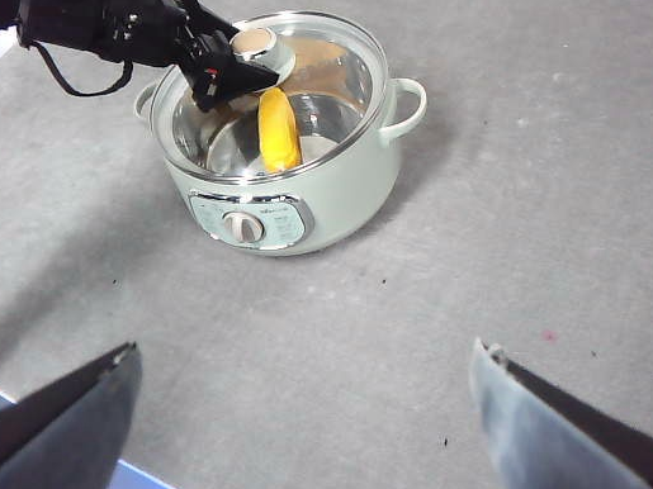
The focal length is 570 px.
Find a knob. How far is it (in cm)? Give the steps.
Pixel: (245, 227)
Endpoints: (226, 227), (263, 227)
Span in the image = 263 - 226 = 37 px
Real span ~ 3.6 cm
Depth = focal length * real span / span in the image = 570 * 3.6 / 37 = 55.5 cm
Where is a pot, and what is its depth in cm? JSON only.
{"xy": [298, 210], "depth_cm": 51.3}
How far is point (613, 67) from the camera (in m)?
0.663
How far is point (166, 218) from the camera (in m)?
0.670
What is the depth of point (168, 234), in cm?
65.6
